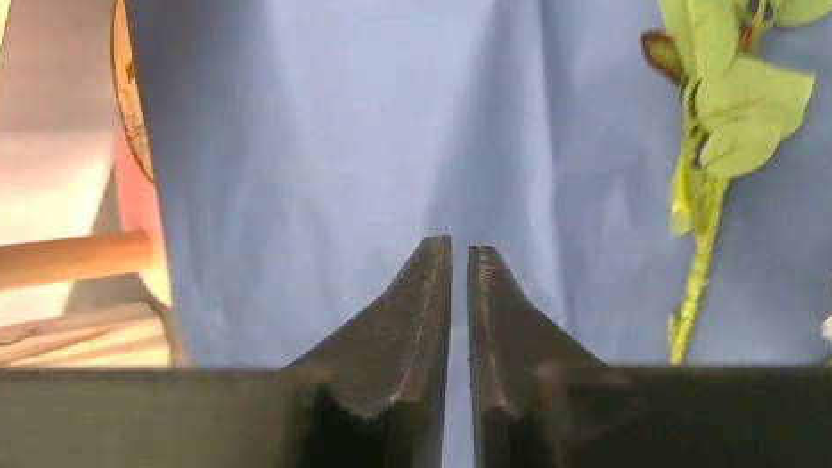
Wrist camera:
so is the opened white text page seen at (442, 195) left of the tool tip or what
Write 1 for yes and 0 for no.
This photo doesn't show any opened white text page.
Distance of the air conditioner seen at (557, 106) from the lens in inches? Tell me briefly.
I can't tell, because I don't see any air conditioner.
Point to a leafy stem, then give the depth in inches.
(699, 237), 10.1 inches
